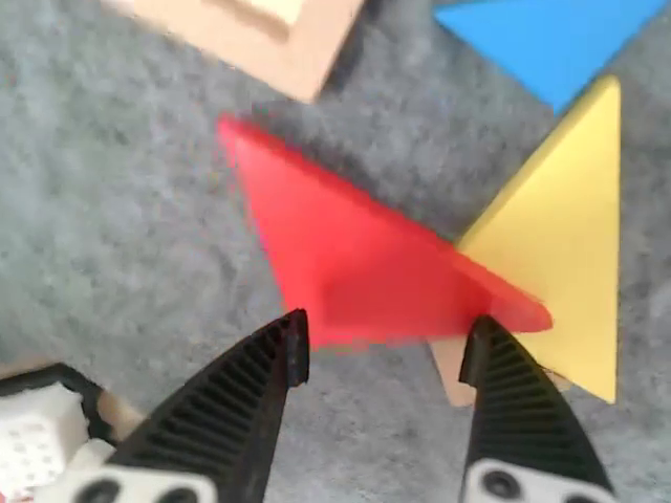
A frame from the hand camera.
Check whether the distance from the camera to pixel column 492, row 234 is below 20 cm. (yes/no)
Yes.
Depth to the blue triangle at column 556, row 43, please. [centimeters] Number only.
9.7
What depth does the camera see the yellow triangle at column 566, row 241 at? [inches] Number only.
4.5
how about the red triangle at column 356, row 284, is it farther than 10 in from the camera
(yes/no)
No.
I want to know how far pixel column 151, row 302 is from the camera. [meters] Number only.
0.153
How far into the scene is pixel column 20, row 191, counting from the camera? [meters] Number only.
0.137
